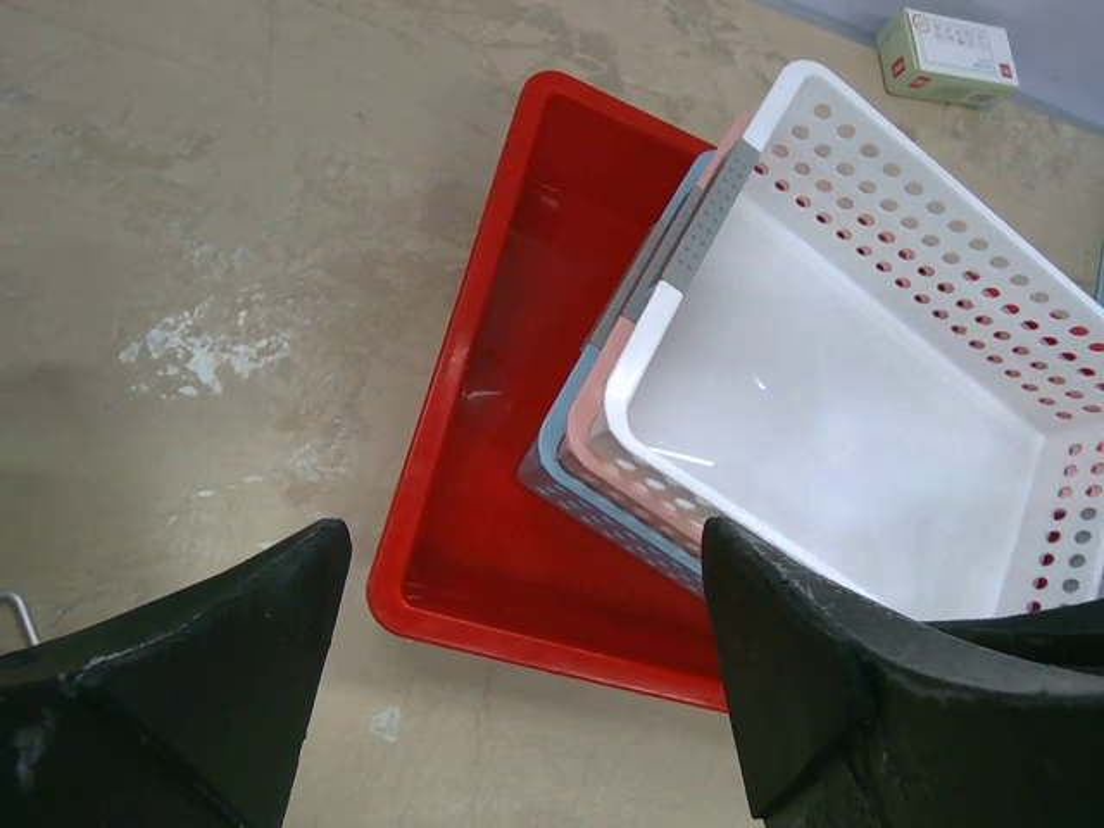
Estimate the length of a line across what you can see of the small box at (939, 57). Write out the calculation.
Actual size ≈ 11.7 cm
Edges: (877, 49), (1014, 68)
Apparent size = √((1014 − 877)² + (68 − 49)²) = 138 px
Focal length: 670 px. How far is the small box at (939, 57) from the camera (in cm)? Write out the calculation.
Distance from the camera = focal length × actual size ÷ apparent size = 670 × 11.7 ÷ 138 = 56.8 cm
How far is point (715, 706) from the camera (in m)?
0.319
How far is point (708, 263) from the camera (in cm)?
34.9
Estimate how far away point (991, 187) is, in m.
0.570
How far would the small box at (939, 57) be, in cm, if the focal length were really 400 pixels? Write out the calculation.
Distance from the camera = focal length × actual size ÷ apparent size = 400 × 11.7 ÷ 138 = 33.9 cm
